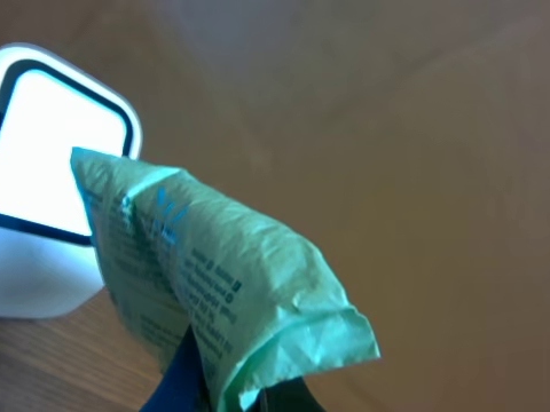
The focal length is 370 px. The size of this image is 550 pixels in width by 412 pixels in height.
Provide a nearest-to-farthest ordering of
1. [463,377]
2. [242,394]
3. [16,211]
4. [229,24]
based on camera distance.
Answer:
[242,394] < [16,211] < [229,24] < [463,377]

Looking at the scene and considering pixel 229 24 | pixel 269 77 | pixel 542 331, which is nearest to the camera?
pixel 229 24

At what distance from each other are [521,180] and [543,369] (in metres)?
0.31

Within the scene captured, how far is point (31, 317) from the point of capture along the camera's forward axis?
0.673 ft

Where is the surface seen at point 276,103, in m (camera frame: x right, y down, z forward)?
(0.001, -0.075, 0.272)

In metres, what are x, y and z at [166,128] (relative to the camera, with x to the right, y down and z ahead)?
(-0.087, -0.062, 0.291)

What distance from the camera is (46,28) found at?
0.800ft

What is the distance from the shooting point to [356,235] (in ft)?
1.15

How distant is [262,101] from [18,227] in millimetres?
177

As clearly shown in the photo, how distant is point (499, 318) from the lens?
41.4cm

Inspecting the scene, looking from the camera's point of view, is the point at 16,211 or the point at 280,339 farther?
the point at 16,211

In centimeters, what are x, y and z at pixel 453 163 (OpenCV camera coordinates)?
(13.5, -3.3, 29.3)

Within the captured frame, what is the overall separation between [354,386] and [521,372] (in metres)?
0.20

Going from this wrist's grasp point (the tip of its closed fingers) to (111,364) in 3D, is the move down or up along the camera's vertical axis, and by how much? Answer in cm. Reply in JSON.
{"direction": "down", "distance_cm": 7.0}

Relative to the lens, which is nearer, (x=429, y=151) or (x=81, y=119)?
(x=81, y=119)

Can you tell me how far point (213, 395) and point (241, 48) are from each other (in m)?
0.23

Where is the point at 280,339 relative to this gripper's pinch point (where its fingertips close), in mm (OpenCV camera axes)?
(9, -11, -28)

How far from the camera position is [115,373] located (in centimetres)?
23.6

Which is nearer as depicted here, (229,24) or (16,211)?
(16,211)

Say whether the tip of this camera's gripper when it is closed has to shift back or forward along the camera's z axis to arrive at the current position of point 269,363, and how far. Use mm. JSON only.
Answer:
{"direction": "back", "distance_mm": 26}

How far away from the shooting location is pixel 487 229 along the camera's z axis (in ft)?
1.09

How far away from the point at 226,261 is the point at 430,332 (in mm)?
433

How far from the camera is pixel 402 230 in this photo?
342 mm

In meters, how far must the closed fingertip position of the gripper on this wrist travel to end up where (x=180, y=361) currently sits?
0.03

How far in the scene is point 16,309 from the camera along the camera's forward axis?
0.630ft

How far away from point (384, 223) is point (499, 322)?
19.8 centimetres

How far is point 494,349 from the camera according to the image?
454mm
